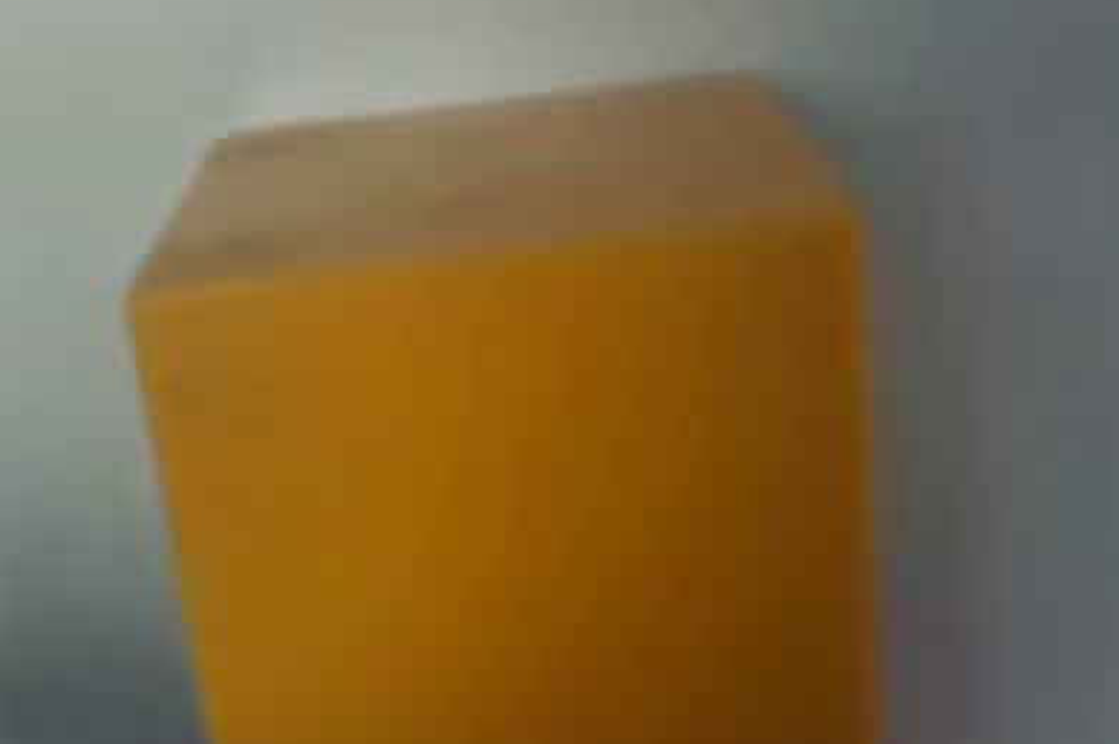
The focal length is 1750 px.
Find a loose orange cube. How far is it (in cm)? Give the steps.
Pixel: (511, 540)
Endpoints: (171, 512), (863, 449)
Span in the image = sqrt((863 - 171)**2 + (512 - 449)**2) = 695 px
Real span ~ 4.1 cm
Depth = focal length * real span / span in the image = 1750 * 4.1 / 695 = 10.3 cm
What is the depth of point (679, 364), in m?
0.102
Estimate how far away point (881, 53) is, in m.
0.135
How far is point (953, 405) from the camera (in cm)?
14.5
